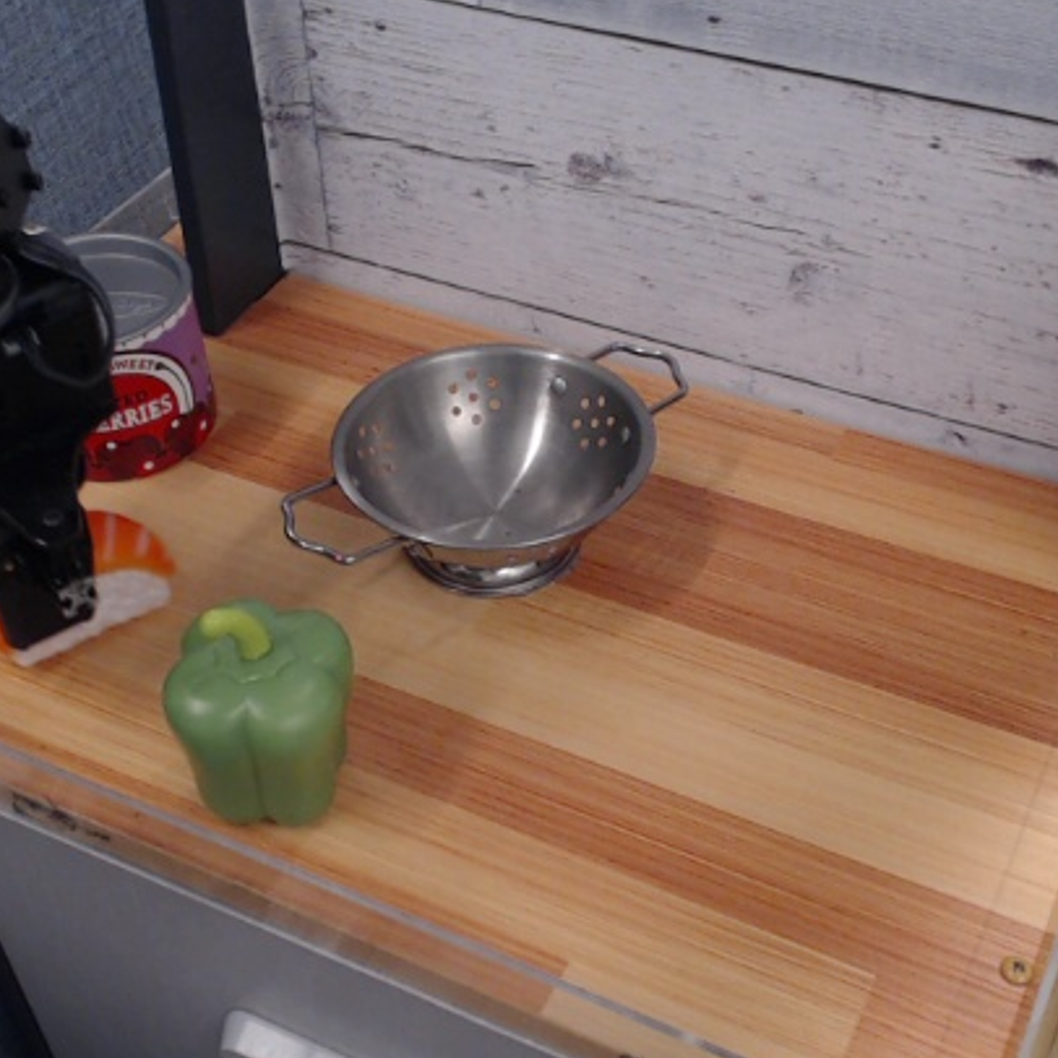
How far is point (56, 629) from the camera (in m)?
0.458
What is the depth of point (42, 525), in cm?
40.1
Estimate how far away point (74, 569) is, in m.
0.413
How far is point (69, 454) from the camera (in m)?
0.418
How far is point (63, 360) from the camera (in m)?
0.413
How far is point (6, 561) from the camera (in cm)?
41.8
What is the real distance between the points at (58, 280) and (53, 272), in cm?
0.4
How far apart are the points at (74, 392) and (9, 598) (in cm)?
5.8
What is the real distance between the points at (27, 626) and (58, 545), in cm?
5.0
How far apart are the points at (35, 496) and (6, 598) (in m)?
0.036
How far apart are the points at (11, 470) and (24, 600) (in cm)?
3.8
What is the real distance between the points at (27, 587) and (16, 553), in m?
0.013
